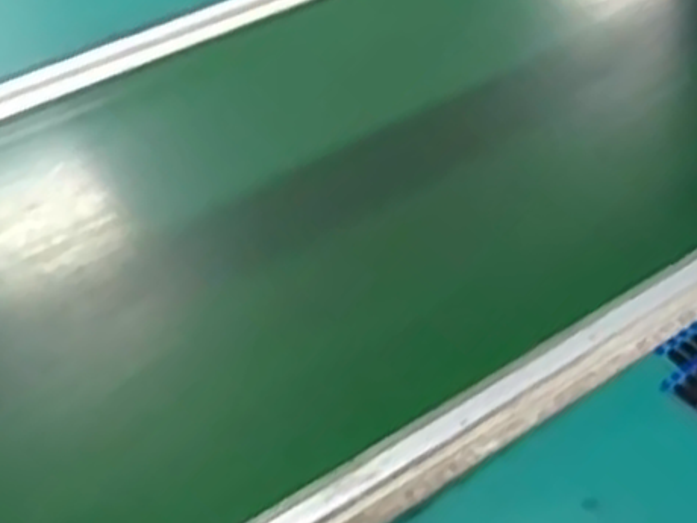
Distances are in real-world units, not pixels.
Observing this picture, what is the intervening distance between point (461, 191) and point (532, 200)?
57mm

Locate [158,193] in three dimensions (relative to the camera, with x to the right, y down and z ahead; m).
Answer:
(-0.143, -0.051, 0.854)

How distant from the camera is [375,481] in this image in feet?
1.862

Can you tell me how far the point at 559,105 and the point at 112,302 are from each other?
36.9cm

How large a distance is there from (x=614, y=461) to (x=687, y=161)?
340 mm

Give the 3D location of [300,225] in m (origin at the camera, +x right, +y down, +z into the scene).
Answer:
(-0.037, -0.029, 0.887)

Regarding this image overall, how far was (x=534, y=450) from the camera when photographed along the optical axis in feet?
1.848

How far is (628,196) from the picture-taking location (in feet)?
2.773

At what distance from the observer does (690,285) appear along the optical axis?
64.6 cm

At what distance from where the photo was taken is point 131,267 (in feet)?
2.789

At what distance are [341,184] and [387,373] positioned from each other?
6.20 inches

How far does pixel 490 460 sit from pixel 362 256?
349 mm

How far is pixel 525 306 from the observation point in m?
0.885

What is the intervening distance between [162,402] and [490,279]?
0.273 meters

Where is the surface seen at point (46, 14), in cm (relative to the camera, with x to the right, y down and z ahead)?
(-35.8, -29.4, 136.5)

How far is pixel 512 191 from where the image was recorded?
86.9 cm

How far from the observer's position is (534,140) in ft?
2.801

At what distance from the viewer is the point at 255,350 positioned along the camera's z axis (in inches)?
34.71
